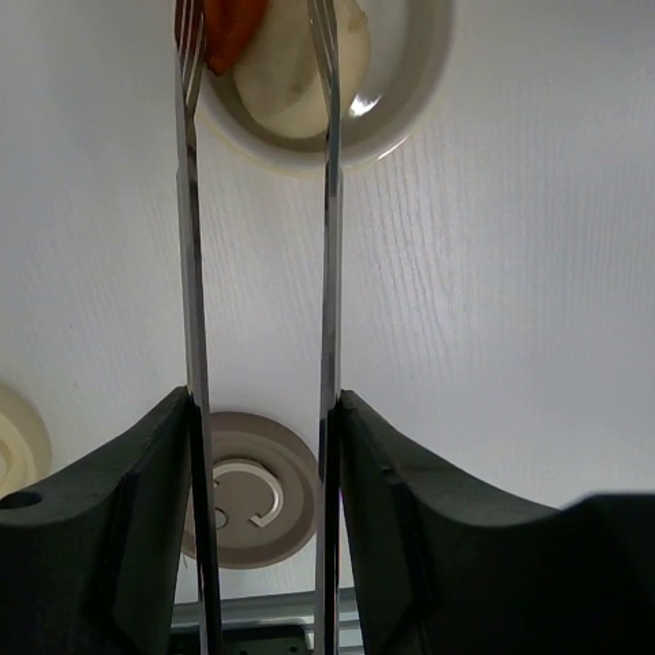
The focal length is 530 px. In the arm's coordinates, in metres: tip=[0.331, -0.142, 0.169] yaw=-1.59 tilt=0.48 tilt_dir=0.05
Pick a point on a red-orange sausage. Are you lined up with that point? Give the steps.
Red-orange sausage: at (232, 27)
Going straight down, the gripper lands at: (281, 261)
Error right in the image ≈ -0.020 m
Error up in the image ≈ 0.107 m
Image right, in the arm's axes = (cos(yaw), sin(yaw)) = (cos(-1.59), sin(-1.59)) = (-0.019, -1.000)
Image up, in the arm's axes = (-sin(yaw), cos(yaw)) = (1.000, -0.019)
Move = error right × image right + error up × image up = -0.020 × (-0.019, -1.000) + 0.107 × (1.000, -0.019) = (0.107, 0.018) m
New position = tip + move = (0.331, -0.142) + (0.107, 0.018) = (0.438, -0.124) m
Length of the move = √(0.107² + 0.018²) = 0.109 m
Lined up (within 0.02 m)? 0.109 ≥ 0.02, so no
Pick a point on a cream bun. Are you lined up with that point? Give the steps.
Cream bun: at (294, 68)
Going straight down, the gripper lands at: (281, 261)
Error right in the image ≈ 0.004 m
Error up in the image ≈ 0.092 m
Image right, in the arm's axes = (cos(yaw), sin(yaw)) = (cos(-1.59), sin(-1.59)) = (-0.019, -1.000)
Image up, in the arm's axes = (-sin(yaw), cos(yaw)) = (1.000, -0.019)
Move = error right × image right + error up × image up = 0.004 × (-0.019, -1.000) + 0.092 × (1.000, -0.019) = (0.092, -0.006) m
New position = tip + move = (0.331, -0.142) + (0.092, -0.006) = (0.423, -0.148) m
Length of the move = √(0.092² + (-0.006)²) = 0.092 m
Lined up (within 0.02 m)? 0.092 ≥ 0.02, so no
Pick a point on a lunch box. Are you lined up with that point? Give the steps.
Lunch box: at (410, 96)
Going straight down, the gripper lands at: (281, 261)
Error right in the image ≈ 0.052 m
Error up in the image ≈ 0.083 m
Image right, in the arm's axes = (cos(yaw), sin(yaw)) = (cos(-1.59), sin(-1.59)) = (-0.019, -1.000)
Image up, in the arm's axes = (-sin(yaw), cos(yaw)) = (1.000, -0.019)
Move = error right × image right + error up × image up = 0.052 × (-0.019, -1.000) + 0.083 × (1.000, -0.019) = (0.082, -0.054) m
New position = tip + move = (0.331, -0.142) + (0.082, -0.054) = (0.413, -0.196) m
Length of the move = √(0.082² + (-0.054)²) = 0.098 m
Lined up (within 0.02 m)? 0.098 ≥ 0.02, so no
